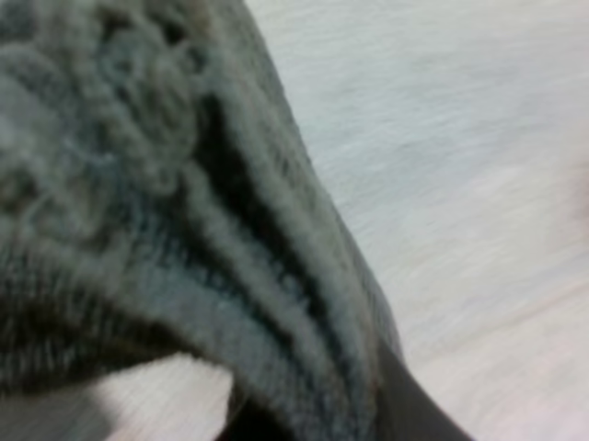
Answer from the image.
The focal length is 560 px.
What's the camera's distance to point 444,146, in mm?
I'd estimate 268 mm.
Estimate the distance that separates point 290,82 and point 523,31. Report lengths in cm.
Around 12.9 cm.
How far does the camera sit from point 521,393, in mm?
320 mm, roughly.
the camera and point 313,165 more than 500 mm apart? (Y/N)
N.
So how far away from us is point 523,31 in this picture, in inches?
About 10.9 in from the camera.
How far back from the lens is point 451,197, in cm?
I'd estimate 27.5 cm.
